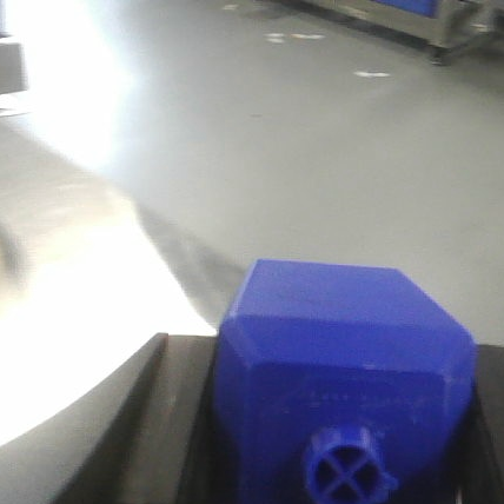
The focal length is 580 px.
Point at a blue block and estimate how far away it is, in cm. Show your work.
Location: (344, 373)
Edges: (214, 408), (461, 419)
Apparent size = √((461 − 214)² + (419 − 408)²) = 247 px
Real size ≈ 4.0 cm
Distance from the camera = focal length × real size / apparent size = 580 × 4.0 / 247 = 9.4 cm
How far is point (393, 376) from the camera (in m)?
0.09
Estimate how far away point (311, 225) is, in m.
1.72
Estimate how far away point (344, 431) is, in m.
0.09
